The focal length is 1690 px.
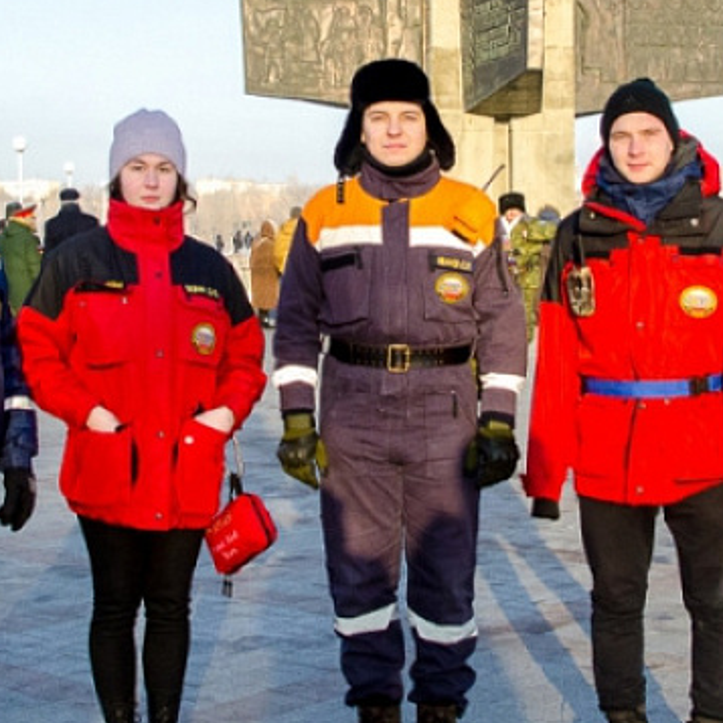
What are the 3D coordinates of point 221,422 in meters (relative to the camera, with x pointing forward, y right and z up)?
(4.38, -0.36, -0.16)

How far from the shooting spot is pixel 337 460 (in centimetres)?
457

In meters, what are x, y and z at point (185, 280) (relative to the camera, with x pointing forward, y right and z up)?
(4.40, -0.46, 0.21)

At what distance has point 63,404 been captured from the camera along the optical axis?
4247mm

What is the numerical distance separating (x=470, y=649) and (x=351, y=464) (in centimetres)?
59

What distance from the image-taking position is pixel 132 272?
14.3 feet

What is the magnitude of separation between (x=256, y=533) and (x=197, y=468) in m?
0.23

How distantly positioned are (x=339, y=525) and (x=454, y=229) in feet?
2.81

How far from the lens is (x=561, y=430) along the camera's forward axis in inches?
177

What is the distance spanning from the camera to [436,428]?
176 inches

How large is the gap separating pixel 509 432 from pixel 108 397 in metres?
1.06

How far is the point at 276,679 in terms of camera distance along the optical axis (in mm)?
5402

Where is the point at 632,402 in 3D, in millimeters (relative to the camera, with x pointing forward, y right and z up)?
(4368, 701, -104)

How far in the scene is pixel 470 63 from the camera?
18.5 m

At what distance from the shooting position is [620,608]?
4.44 meters

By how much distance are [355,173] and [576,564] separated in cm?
306

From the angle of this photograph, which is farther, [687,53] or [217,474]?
[687,53]

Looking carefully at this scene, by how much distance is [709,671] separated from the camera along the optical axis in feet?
14.2

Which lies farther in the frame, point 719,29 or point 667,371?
point 719,29

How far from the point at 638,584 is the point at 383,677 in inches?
28.4

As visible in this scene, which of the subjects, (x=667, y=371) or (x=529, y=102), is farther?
(x=529, y=102)
